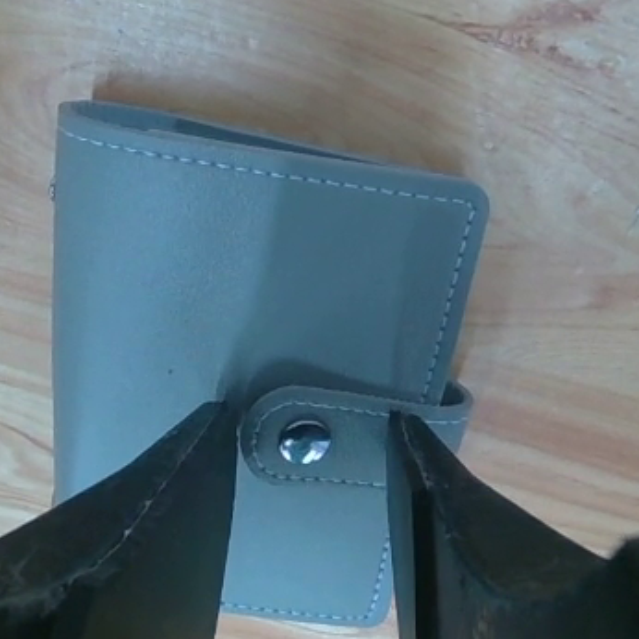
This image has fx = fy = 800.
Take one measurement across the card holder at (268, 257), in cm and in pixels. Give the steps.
Actual size ≈ 7.5 cm
Opposite edges: (54, 348), (453, 383)
Size in the image = sqrt((453 - 54)^2 + (383 - 348)^2) = 401 px
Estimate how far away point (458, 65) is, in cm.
13.8
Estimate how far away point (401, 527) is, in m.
0.129
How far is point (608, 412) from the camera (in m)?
0.168
